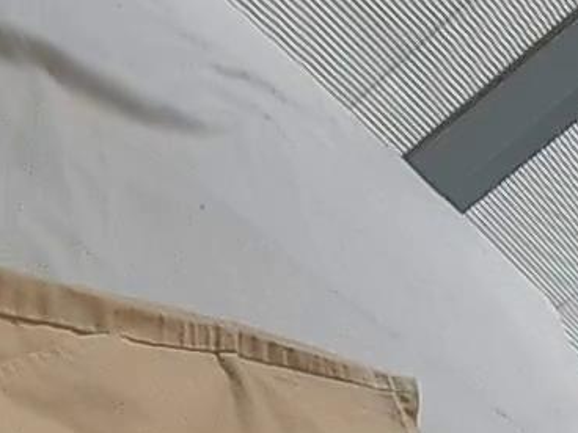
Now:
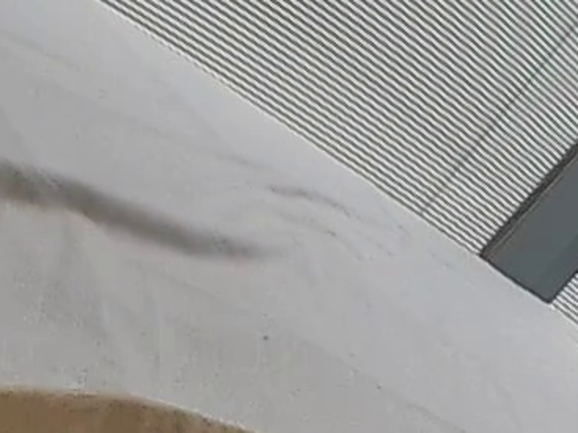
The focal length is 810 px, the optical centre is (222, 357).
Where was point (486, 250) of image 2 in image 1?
[411, 153]
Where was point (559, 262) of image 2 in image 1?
[480, 174]
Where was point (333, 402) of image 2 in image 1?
[257, 273]
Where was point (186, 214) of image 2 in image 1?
[139, 84]
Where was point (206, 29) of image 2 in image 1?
out of view
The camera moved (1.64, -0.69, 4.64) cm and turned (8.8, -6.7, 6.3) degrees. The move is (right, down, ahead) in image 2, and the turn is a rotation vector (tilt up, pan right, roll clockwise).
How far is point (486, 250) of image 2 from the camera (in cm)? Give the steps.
Same point in image 1: (411, 153)
Lens distortion: too large to triangulate
Estimated depth ≈ 144.3 cm
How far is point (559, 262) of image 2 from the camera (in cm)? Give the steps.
Same point in image 1: (480, 174)
Lens distortion: too large to triangulate
Estimated depth ≈ 135.3 cm
